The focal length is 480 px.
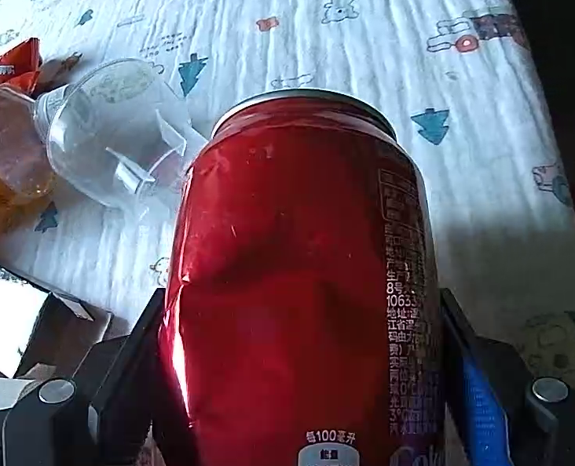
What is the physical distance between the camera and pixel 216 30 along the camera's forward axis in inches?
10.24

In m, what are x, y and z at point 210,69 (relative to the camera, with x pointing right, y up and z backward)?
(-0.042, 0.087, -0.246)

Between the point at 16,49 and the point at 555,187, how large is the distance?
0.33 m

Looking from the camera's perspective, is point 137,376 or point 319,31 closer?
point 137,376

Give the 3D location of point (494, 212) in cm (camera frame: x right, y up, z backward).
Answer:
(7.4, 0.6, -16.3)

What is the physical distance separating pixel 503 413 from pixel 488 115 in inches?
5.52

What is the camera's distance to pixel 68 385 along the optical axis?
0.08 metres

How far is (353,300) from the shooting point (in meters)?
0.09

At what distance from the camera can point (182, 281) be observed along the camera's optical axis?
9.7 centimetres

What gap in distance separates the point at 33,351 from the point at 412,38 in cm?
22.2

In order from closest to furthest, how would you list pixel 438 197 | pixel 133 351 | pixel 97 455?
1. pixel 97 455
2. pixel 133 351
3. pixel 438 197

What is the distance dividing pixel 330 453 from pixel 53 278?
7.26 inches

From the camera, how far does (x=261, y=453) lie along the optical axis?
0.08 m

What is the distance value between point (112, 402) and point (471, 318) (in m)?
0.12

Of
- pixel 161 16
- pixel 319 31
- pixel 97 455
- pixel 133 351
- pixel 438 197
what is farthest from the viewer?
pixel 161 16

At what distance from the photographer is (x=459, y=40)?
7.93 inches

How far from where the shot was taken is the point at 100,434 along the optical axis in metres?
0.07

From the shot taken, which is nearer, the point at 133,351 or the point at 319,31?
the point at 133,351

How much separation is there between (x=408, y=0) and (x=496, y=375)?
0.20 metres

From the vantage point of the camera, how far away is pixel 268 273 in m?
0.09

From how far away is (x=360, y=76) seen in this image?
0.21 m

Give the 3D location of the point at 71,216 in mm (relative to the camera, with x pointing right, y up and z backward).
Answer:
(-110, 6, -229)
